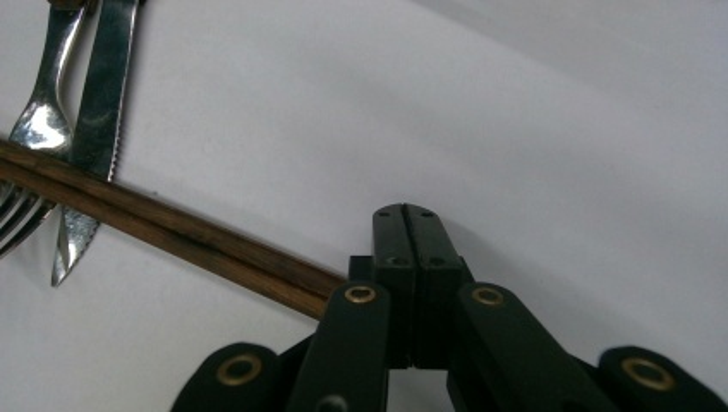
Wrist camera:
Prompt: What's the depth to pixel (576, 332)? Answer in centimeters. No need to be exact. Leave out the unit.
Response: 11

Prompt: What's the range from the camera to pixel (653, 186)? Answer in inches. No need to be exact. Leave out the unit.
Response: 5

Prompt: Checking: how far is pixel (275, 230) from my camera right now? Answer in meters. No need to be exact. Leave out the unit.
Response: 0.12

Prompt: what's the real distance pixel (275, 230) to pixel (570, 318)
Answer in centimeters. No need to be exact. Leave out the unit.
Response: 9

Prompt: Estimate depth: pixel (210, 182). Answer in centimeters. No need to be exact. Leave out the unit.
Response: 12

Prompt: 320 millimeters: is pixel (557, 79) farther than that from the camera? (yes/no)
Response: no

